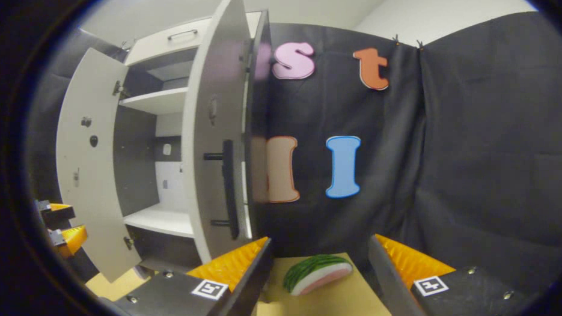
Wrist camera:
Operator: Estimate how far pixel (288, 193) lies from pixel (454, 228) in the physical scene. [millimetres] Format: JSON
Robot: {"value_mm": 828}
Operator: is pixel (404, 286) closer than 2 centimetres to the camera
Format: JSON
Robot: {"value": false}
